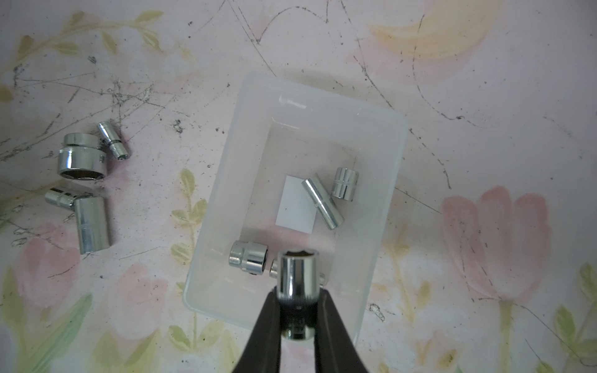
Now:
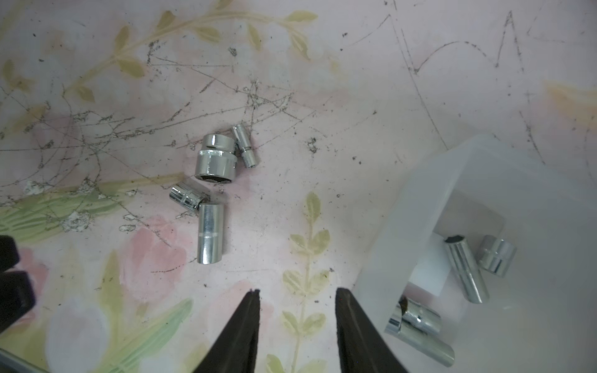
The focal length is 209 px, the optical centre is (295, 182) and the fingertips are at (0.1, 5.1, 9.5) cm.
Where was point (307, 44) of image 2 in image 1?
[158, 38]
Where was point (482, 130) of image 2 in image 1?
[324, 79]
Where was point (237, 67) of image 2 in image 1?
[98, 73]
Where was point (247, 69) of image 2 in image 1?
[108, 72]
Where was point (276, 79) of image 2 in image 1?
[135, 75]
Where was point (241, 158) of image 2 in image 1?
[111, 151]
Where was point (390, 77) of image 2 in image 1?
[236, 51]
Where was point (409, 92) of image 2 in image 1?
[255, 60]
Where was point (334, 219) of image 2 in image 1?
[209, 188]
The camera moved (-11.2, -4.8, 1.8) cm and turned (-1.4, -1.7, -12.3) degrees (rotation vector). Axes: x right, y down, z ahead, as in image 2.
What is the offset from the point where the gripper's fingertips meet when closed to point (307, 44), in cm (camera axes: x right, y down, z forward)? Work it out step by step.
Same point in image 1: (158, 38)
Lens distortion: small
Corrected for the turn = (158, 38) rotated by (1.4, 1.7, 12.3) degrees = (198, 7)
Parallax in x = 198 - 307 = -109 px
Pixels from centre = 198 - 295 = -97 px
Depth = (focal length · move right - pixels from centre · move ahead) / parallax = (209 · (-11.2) - (-97) · 1.8) / (-109) = (-2340.8 - (-174.6)) / (-109) = -2166.2 / (-109) = 19.9 cm
Right of the camera ≈ 1.1 cm
Down from the camera ≈ -12.3 cm
From the fingertips = (right, down, depth) - fingertips = (1.1, -12.3, 19.9) - (0.1, 5.1, 9.5) = (1.0, -17.4, 10.4) cm
If I closed now, would that point be between the fingertips? no
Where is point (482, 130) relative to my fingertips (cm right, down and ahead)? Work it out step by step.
Same point in image 1: (324, 79)
Lens distortion: small
Corrected for the turn = (324, 79) rotated by (1.4, 1.7, 12.3) degrees = (353, 81)
Parallax in x = 353 - 482 = -129 px
Pixels from centre = 353 - 295 = 58 px
Depth = (focal length · move right - pixels from centre · move ahead) / parallax = (209 · (-11.2) - 58 · 1.8) / (-129) = (-2340.8 - 104.4) / (-129) = -2445.2 / (-129) = 19.0 cm
Right of the camera ≈ 17.1 cm
Down from the camera ≈ -4.4 cm
From the fingertips = (right, down, depth) - fingertips = (17.1, -4.4, 19.0) - (0.1, 5.1, 9.5) = (17.0, -9.5, 9.5) cm
If I closed now, would that point be between the fingertips? no
